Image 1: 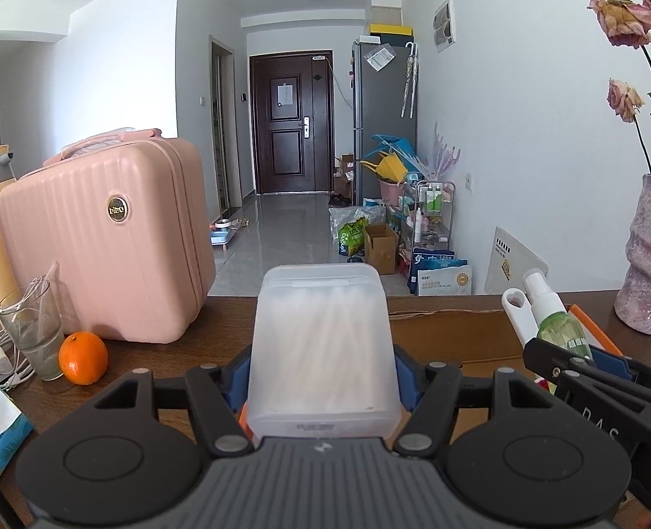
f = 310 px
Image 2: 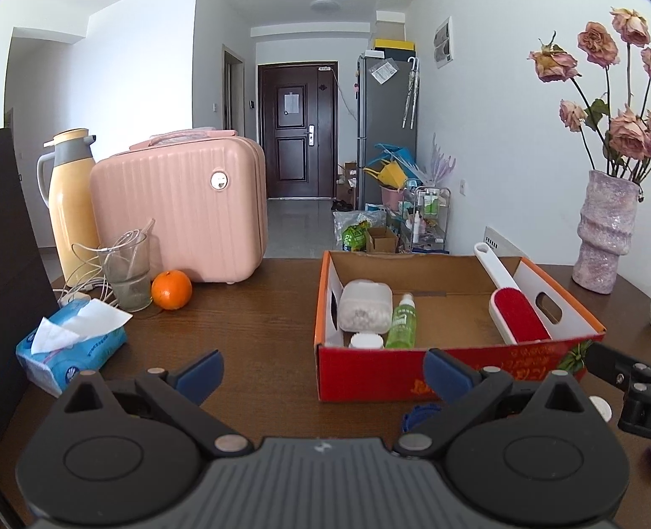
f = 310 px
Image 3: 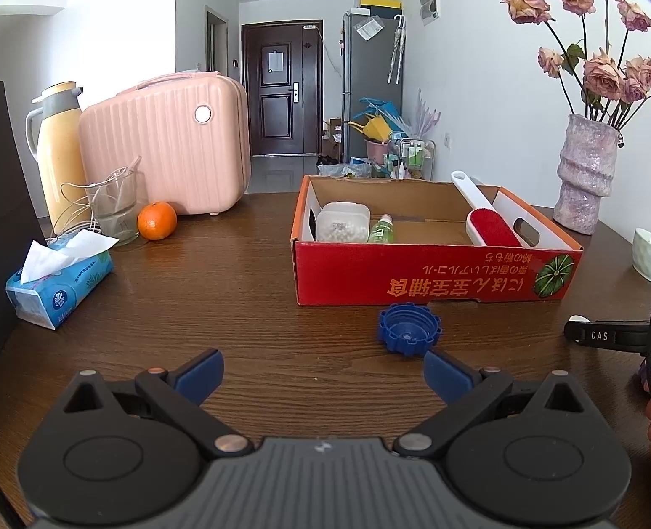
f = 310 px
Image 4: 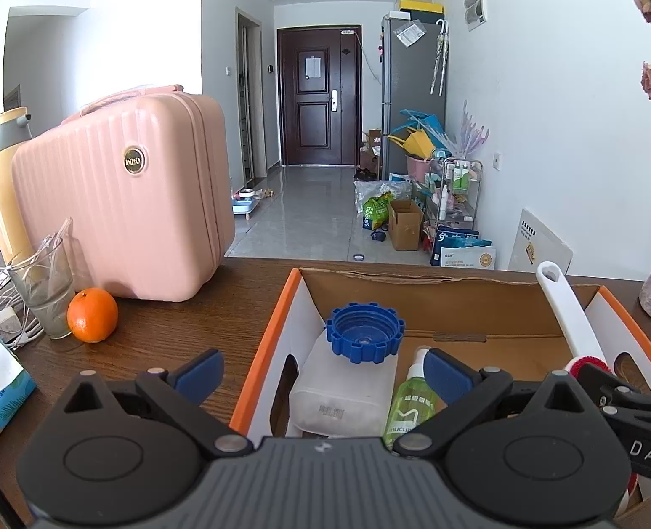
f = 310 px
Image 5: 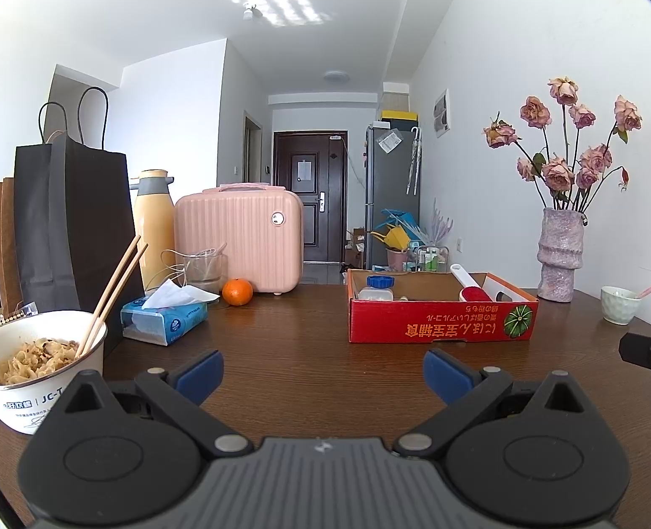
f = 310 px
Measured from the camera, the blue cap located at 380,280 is 0.60 meters away.
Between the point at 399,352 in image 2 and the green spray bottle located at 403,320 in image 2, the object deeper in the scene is the green spray bottle located at 403,320 in image 2.
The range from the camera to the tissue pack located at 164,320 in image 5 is 0.43 meters.
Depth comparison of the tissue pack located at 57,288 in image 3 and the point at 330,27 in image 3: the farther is the point at 330,27 in image 3.
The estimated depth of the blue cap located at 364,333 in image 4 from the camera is 0.21 meters.
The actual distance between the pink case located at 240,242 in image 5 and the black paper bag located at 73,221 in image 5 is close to 0.40 meters.
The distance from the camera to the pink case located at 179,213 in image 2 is 0.45 meters.
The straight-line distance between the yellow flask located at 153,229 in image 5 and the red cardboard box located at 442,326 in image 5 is 0.68 meters.
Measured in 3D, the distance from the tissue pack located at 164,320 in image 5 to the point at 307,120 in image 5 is 4.91 meters.
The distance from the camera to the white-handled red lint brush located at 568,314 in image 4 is 0.21 meters.
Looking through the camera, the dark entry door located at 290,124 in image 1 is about 4.20 meters away.
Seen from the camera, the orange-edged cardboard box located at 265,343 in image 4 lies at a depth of 0.19 meters.
